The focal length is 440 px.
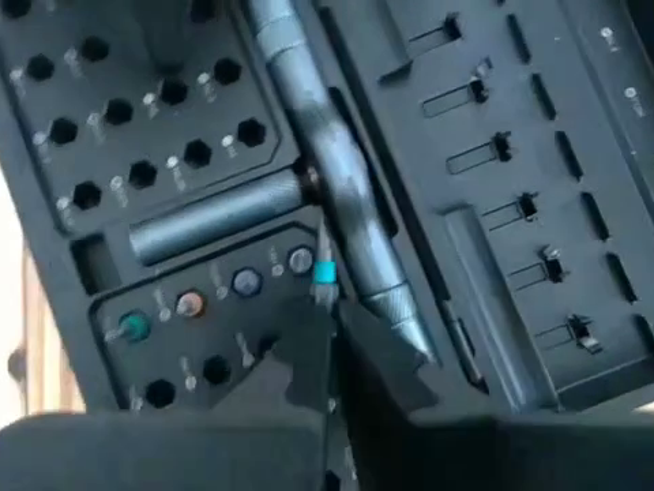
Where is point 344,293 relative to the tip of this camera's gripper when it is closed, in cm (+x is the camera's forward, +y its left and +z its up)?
(1.1, -0.3, 0.6)

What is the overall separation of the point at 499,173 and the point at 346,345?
76 millimetres

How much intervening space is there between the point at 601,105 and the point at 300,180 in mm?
94

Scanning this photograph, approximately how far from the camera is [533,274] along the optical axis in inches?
5.18

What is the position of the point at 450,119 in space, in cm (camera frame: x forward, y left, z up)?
(13.1, -3.5, 3.7)

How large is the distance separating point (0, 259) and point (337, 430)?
4.83 inches

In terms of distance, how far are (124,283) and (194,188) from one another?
31 mm

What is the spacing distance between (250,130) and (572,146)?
95 millimetres

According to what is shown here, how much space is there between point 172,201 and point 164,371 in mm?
46

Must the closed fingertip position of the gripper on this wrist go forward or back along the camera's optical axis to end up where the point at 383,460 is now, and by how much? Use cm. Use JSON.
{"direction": "back", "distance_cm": 4.2}

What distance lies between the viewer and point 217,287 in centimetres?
11.8

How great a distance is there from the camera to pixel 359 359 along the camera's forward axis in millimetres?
78

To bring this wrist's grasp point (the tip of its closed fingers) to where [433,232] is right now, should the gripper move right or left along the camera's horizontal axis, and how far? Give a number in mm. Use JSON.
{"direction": "right", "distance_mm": 27}

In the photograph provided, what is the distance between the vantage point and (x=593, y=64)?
138mm

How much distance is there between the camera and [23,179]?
0.111 m

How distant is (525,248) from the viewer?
13.2 centimetres

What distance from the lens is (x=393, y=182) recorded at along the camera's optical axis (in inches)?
4.97

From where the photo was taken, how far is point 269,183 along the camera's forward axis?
0.392 feet

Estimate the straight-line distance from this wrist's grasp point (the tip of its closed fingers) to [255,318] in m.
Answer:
0.023

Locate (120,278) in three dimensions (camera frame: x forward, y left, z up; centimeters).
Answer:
(11.5, 5.5, -0.9)

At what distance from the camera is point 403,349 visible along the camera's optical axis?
0.077 metres

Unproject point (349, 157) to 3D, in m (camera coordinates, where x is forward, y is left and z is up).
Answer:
(0.118, -0.006, 0.023)
